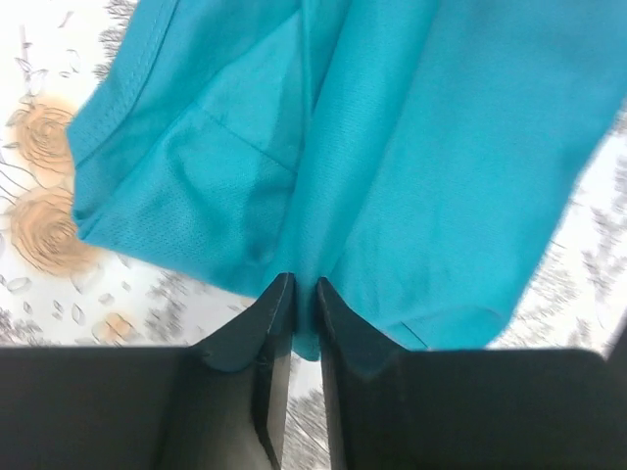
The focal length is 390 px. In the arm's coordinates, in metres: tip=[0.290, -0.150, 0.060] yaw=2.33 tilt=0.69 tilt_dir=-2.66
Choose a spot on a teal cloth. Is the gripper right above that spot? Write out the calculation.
Teal cloth: at (393, 149)
Where the gripper would land: (302, 284)
Error right in the picture ≈ 0.052 m
Error up in the picture ≈ 0.052 m
Picture right, in the arm's axes = (cos(yaw), sin(yaw)) = (cos(2.33), sin(2.33)) = (-0.688, 0.725)
Picture up, in the arm's axes = (-sin(yaw), cos(yaw)) = (-0.725, -0.688)
Move = error right × picture right + error up × picture up = 0.052 × (-0.688, 0.725) + 0.052 × (-0.725, -0.688) = (-0.073, 0.002) m
New position = tip + move = (0.290, -0.150) + (-0.073, 0.002) = (0.217, -0.148) m
Distance to move = √((-0.073)² + 0.002²) = 0.073 m
Lined up (within 0.02 m)? 0.073 ≥ 0.02, so no
